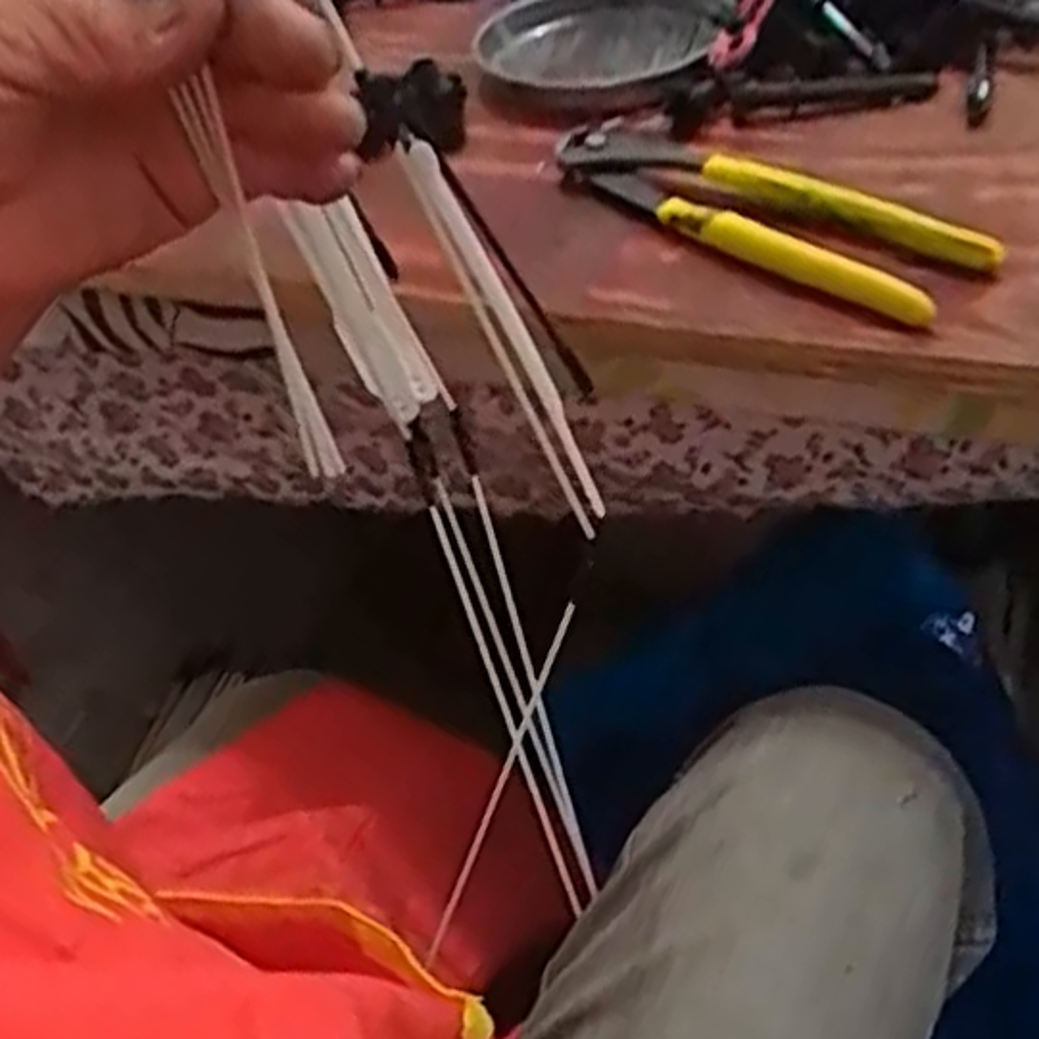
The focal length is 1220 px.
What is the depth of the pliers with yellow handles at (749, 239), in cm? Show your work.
Opposite edges: (575, 130), (989, 273)
Actual size: about 18.0 cm
Size in the image = sqrt((989 - 575)^2 + (273 - 130)^2) = 438 px
Depth = focal length * actual size / size in the image = 1220 * 18.0 / 438 = 50.1 cm
